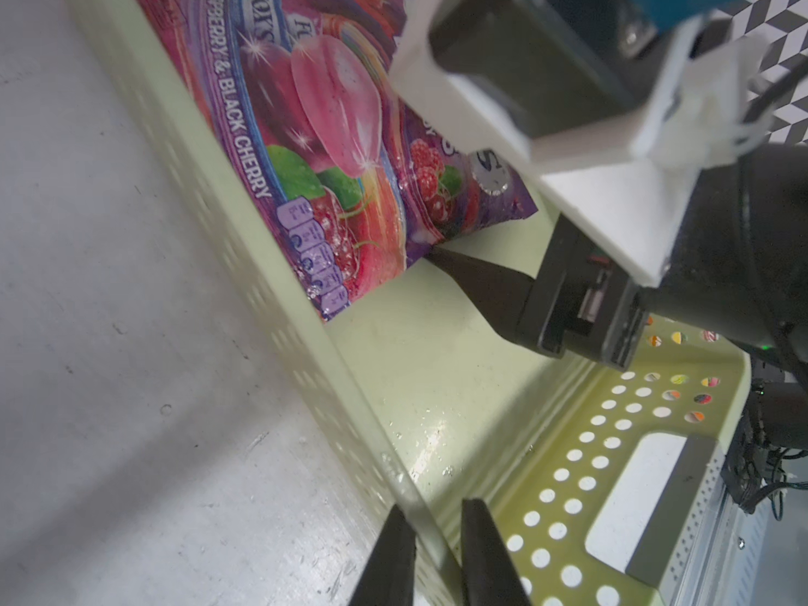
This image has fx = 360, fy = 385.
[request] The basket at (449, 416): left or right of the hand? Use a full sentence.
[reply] Relative to the gripper, the basket at (449, 416) is on the right.
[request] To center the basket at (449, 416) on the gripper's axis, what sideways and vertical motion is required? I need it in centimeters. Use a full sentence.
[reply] The alignment correction needed for the basket at (449, 416) in the gripper frame is 1.8 cm to the right and 5.1 cm down.
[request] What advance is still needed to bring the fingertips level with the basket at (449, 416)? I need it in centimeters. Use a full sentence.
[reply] The basket at (449, 416) lies ahead of the gripper tips, along the gripper axis, by 8.3 cm.
